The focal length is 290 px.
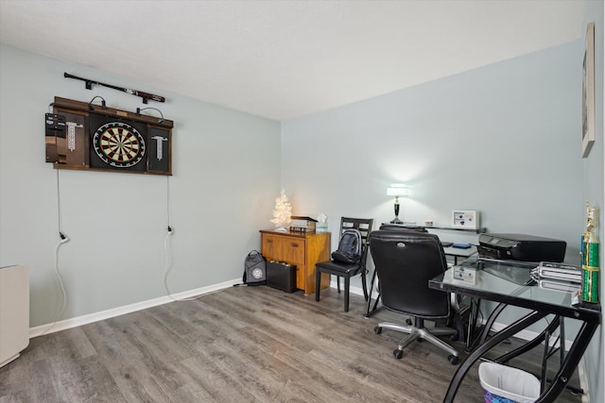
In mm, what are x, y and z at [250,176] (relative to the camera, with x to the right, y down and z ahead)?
(-808, -379, 4480)

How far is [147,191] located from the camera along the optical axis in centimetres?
341

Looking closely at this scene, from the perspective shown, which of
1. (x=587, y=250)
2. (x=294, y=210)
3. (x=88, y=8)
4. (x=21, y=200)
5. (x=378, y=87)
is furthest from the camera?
(x=294, y=210)

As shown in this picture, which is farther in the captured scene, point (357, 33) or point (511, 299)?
point (357, 33)

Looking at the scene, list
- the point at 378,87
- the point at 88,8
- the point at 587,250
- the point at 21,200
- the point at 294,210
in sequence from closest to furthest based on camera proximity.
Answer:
the point at 587,250 → the point at 88,8 → the point at 21,200 → the point at 378,87 → the point at 294,210

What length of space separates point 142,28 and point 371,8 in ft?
5.76

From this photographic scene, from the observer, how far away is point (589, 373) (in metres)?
1.72

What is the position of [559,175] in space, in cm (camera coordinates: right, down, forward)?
(219, -23, 248)

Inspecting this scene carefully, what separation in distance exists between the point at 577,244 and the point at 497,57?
5.84 feet

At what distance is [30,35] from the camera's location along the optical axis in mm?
2375

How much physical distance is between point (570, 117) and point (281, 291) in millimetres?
3528

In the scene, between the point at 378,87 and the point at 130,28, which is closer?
the point at 130,28

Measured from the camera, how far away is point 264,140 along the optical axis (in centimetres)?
471

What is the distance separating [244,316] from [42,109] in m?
2.78

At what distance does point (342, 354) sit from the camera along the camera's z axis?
2336mm

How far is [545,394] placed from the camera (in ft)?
4.46

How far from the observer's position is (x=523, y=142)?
266 centimetres

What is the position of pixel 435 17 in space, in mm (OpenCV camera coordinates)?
(958, -1329, 2098)

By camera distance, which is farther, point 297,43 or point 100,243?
point 100,243

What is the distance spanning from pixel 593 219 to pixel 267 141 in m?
4.10

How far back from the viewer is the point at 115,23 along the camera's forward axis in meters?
2.21

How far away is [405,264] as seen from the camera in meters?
2.19

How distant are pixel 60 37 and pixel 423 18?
9.50 ft
